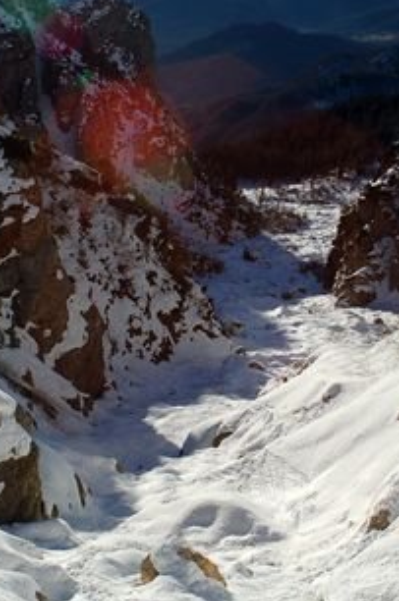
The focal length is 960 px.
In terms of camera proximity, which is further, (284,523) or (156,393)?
(156,393)

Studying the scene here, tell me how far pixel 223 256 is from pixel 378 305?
24.7 m

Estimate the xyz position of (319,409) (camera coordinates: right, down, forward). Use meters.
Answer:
(4.29, 3.89, 34.33)

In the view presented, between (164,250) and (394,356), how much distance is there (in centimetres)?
2193

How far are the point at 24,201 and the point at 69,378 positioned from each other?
828cm

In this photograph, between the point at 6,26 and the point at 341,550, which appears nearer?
the point at 341,550

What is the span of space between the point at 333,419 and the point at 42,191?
23583mm

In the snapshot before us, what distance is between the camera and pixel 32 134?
59649 mm

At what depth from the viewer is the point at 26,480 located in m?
27.5

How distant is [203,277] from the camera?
68.4 metres

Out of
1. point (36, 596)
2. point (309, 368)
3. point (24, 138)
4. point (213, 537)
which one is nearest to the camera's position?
point (36, 596)

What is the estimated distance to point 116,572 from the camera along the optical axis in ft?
71.9

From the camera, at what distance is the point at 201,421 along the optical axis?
40851mm

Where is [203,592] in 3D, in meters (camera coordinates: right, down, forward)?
(0.09, 6.03, 20.15)

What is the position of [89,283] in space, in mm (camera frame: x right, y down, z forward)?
(-5384, -833, 47332)

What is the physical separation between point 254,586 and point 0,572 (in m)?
5.70

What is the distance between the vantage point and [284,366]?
4827 cm

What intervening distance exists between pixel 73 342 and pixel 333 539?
23485 millimetres

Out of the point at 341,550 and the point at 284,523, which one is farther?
the point at 284,523

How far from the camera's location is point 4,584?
1830cm

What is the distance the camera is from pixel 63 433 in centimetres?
3997

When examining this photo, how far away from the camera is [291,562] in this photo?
22889mm

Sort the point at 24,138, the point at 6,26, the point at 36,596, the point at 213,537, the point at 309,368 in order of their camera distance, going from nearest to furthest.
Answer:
1. the point at 36,596
2. the point at 213,537
3. the point at 309,368
4. the point at 24,138
5. the point at 6,26
